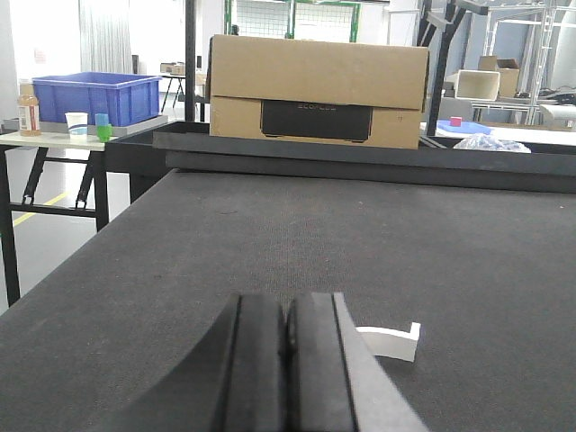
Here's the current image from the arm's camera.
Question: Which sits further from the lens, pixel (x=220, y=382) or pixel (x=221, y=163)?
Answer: pixel (x=221, y=163)

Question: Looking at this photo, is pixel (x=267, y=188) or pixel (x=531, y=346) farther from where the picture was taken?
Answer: pixel (x=267, y=188)

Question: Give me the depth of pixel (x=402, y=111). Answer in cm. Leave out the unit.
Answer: 96

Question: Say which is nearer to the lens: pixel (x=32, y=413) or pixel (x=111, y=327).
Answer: pixel (x=32, y=413)

